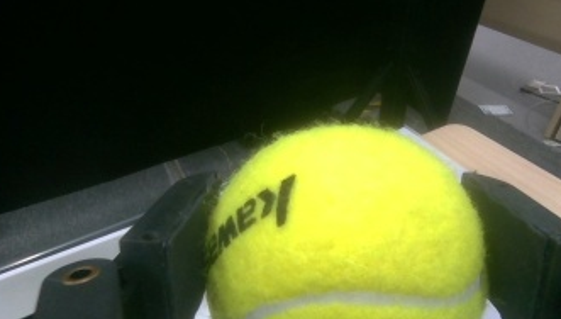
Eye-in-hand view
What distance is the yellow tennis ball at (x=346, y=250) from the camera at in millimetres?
52
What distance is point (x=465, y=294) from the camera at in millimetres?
58
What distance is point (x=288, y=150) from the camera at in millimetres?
65
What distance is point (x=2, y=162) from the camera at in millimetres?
1041
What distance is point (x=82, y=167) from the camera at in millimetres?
1155
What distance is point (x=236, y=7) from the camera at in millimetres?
1068
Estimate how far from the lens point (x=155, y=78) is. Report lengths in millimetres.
1091
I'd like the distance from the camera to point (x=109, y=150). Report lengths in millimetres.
1159
